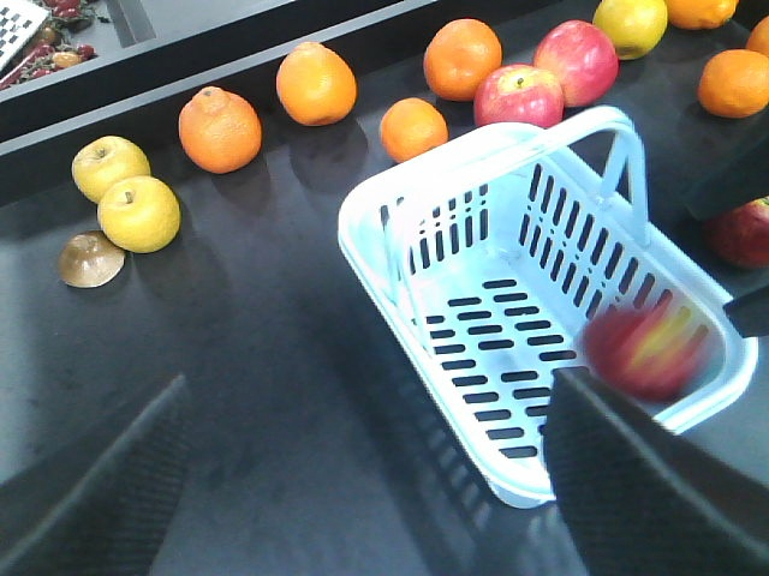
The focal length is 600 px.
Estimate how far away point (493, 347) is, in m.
0.55
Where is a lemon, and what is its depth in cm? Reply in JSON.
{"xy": [633, 24], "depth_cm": 69.0}
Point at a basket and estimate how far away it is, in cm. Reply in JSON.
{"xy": [489, 243], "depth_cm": 60.0}
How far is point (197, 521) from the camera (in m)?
0.49
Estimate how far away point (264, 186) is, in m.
0.70
